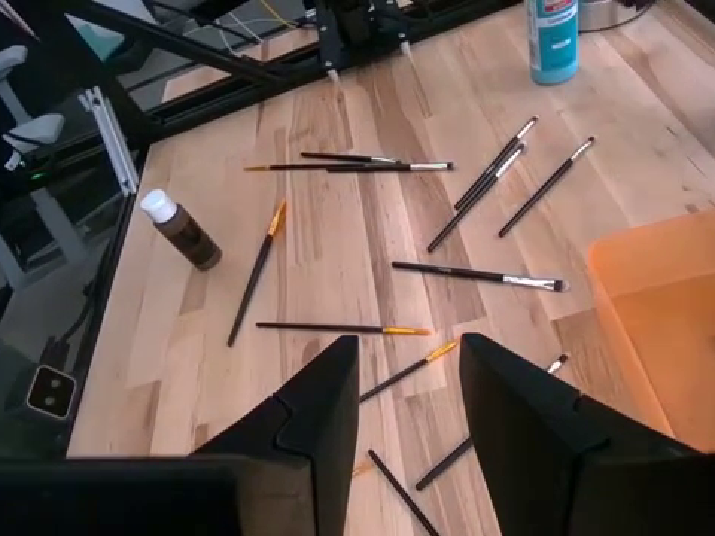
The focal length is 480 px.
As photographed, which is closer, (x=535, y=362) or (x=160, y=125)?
(x=535, y=362)

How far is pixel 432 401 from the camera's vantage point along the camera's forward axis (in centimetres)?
36.0

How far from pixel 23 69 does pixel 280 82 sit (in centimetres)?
129.7

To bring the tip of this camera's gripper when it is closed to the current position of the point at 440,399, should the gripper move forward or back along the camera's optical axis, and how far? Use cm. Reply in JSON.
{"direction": "forward", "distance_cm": 25.0}

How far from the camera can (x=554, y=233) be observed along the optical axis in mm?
410

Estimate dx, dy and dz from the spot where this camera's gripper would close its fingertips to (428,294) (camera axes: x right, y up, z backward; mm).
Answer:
(47, -4, -308)

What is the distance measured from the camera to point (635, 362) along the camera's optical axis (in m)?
0.309

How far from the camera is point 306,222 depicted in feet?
1.717

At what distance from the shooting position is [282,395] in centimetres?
7.5

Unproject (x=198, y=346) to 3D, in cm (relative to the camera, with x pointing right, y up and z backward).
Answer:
(-15.3, -7.6, -47.2)

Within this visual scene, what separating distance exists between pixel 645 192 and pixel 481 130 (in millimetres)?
181

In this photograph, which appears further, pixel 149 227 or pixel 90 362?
pixel 149 227

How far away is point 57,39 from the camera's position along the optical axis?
1.998 ft

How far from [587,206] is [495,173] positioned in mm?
93

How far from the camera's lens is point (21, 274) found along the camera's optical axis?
131.1cm

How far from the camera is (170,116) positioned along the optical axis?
74.5 centimetres

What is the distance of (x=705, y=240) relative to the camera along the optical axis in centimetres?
31.8

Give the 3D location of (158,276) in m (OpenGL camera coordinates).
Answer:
(-0.225, -0.009, -0.555)

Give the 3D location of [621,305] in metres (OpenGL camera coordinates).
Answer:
(0.197, -0.028, -0.352)

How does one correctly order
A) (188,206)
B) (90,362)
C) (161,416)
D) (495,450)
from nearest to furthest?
(495,450) → (161,416) → (90,362) → (188,206)

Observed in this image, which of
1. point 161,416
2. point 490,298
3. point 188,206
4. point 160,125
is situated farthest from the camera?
point 160,125

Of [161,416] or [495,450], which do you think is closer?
[495,450]

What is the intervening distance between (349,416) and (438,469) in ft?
0.893

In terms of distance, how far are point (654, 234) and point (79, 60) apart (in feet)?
2.266

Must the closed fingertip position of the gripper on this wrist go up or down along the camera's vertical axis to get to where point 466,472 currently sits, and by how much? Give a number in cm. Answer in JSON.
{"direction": "down", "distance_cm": 11.9}

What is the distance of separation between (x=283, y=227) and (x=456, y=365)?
254mm

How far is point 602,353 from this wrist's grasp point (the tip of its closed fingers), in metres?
0.283
